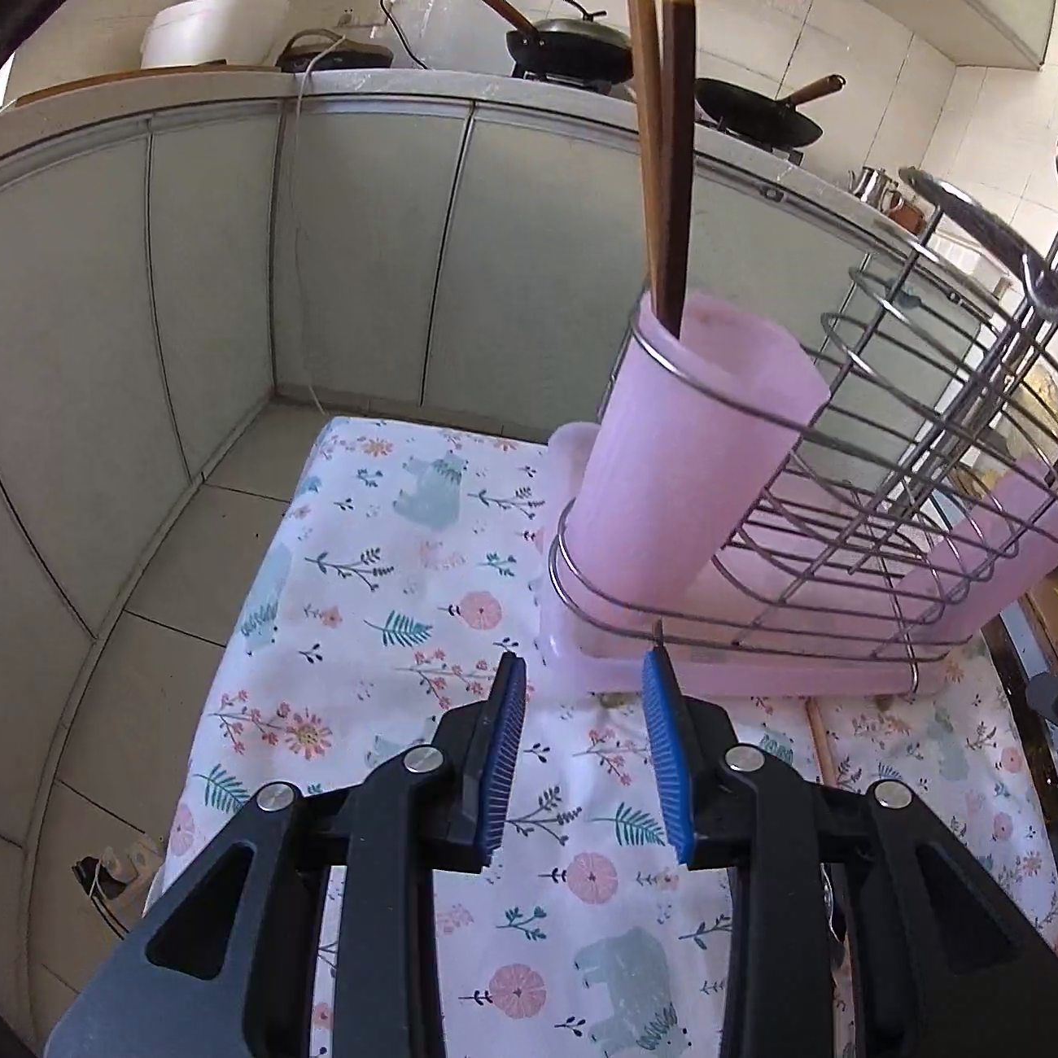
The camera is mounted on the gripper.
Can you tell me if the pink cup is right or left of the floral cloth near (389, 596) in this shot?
Right
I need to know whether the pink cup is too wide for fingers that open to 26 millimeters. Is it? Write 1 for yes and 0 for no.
1
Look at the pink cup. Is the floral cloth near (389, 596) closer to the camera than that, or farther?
Farther
